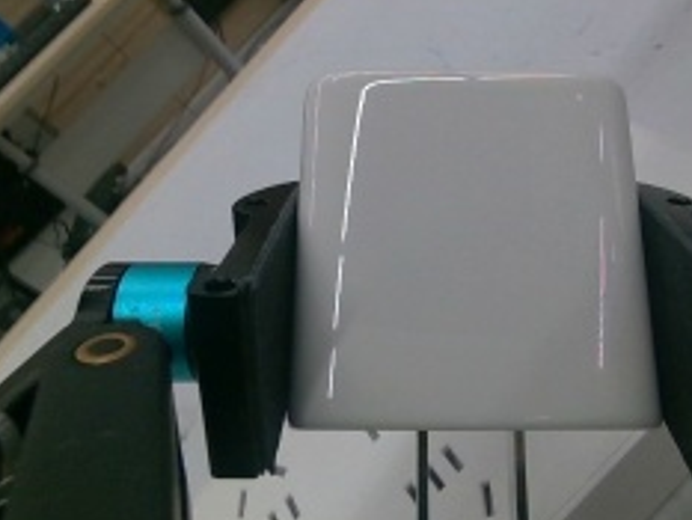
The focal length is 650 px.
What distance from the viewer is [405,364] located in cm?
7.3

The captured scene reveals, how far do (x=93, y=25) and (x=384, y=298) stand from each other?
1.437m

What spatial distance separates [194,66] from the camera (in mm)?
1965

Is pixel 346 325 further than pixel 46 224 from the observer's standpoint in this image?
No

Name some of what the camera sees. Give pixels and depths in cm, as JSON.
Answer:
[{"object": "glossy white charger block", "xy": [473, 254], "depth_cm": 7.5}]

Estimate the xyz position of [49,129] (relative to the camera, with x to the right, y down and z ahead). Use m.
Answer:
(-1.098, -0.490, 2.480)

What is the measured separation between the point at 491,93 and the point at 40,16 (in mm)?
1728

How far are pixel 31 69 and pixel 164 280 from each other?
4.658ft

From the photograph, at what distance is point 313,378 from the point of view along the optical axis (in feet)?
0.244

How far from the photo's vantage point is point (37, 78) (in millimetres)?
1296

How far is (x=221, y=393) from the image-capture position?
68 millimetres

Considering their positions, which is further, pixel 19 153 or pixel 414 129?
pixel 19 153

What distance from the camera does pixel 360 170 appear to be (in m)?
0.079

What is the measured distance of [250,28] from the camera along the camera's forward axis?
9.019 ft

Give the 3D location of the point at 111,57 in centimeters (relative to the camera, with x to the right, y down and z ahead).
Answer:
(-86.3, -75.1, 243.5)

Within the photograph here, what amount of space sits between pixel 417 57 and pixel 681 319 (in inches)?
12.15

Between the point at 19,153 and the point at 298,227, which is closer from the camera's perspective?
the point at 298,227

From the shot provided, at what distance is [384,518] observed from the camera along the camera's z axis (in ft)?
0.529
